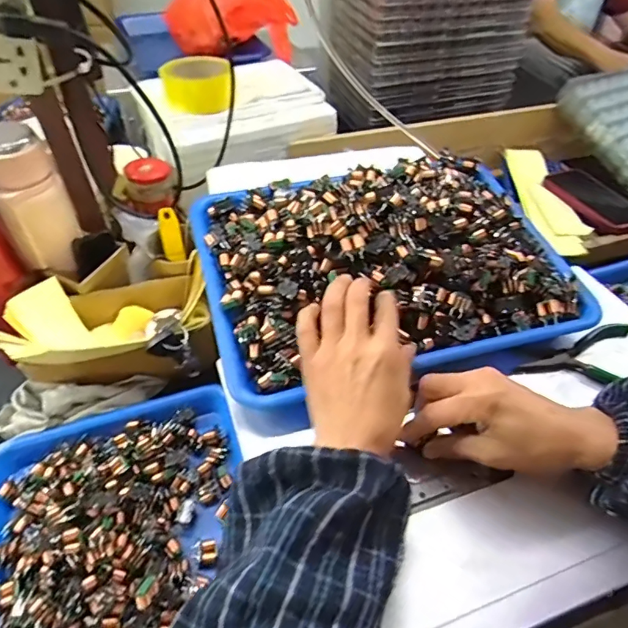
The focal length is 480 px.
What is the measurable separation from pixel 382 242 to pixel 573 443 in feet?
0.675

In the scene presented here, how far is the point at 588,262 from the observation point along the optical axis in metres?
0.694

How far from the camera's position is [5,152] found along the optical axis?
0.489m

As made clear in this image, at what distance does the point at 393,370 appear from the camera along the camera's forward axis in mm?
325

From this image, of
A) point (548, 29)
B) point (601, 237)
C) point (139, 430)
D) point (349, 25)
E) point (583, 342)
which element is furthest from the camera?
point (548, 29)

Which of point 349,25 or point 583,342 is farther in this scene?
point 349,25

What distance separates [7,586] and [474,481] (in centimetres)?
38.6

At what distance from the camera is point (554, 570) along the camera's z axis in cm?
29.7

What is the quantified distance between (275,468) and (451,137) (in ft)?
2.580

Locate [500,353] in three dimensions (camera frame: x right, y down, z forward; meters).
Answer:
(0.156, 0.033, 0.405)

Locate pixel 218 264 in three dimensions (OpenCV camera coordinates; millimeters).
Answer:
(-86, -44, 435)

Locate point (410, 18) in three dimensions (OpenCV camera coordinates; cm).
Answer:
(16.8, -51.3, 83.8)

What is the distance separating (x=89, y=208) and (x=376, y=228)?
1.516ft

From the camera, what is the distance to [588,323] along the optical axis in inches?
16.14

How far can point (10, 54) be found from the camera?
47.7 centimetres

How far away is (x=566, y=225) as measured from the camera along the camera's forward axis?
74.0cm

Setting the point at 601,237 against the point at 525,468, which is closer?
the point at 525,468

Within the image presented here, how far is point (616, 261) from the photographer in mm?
693

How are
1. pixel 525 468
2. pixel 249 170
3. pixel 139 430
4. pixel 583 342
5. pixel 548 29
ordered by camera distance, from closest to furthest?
pixel 525 468, pixel 583 342, pixel 139 430, pixel 249 170, pixel 548 29

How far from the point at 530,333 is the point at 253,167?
0.400 metres

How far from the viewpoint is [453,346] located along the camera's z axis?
394 mm

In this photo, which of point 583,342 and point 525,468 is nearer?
point 525,468

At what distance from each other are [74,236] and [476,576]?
54.3 centimetres
